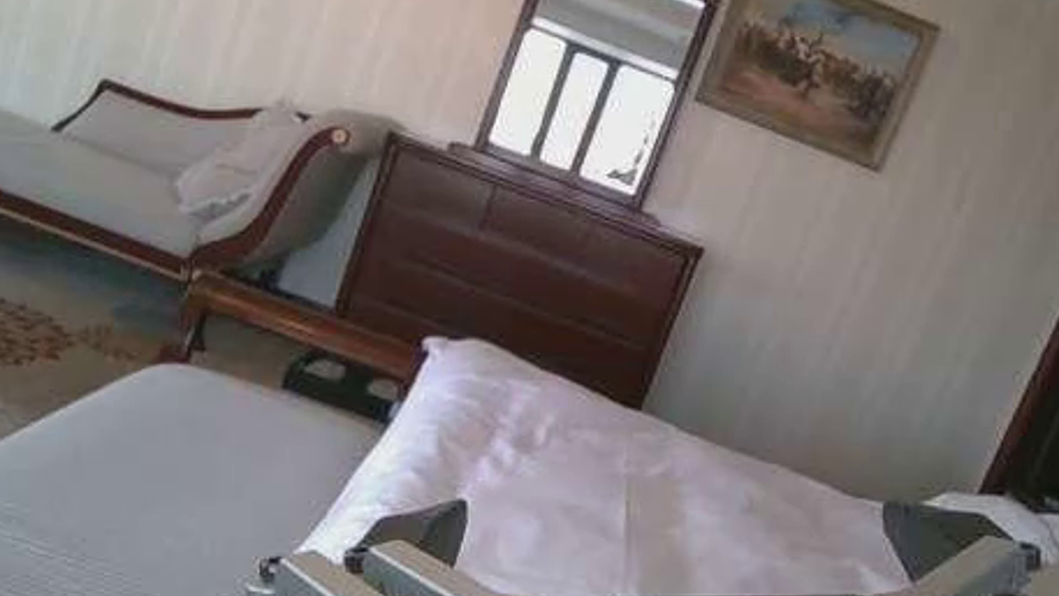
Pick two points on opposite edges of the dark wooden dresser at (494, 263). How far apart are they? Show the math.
Physical size: about 113.9 cm
Edges: (365, 221), (673, 321)
Apparent size = sqrt((673 - 365)^2 + (321 - 221)^2) = 324 px
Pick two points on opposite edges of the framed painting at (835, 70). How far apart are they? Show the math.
Physical size: about 78.5 cm
Edges: (723, 25), (906, 99)
Apparent size = sqrt((906 - 723)^2 + (99 - 25)^2) = 197 px
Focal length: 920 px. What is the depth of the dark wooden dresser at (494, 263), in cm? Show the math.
Depth = focal length * physical size / apparent size = 920 * 113.9 / 324 = 323.4 cm
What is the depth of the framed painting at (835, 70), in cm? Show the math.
Depth = focal length * physical size / apparent size = 920 * 78.5 / 197 = 366.6 cm
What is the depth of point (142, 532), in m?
1.093
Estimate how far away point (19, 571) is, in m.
0.941
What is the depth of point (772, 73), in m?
3.600
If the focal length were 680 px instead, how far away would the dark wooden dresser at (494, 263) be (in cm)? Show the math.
Depth = focal length * physical size / apparent size = 680 * 113.9 / 324 = 239.0 cm
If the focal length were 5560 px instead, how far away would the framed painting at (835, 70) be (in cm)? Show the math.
Depth = focal length * physical size / apparent size = 5560 * 78.5 / 197 = 2215.5 cm
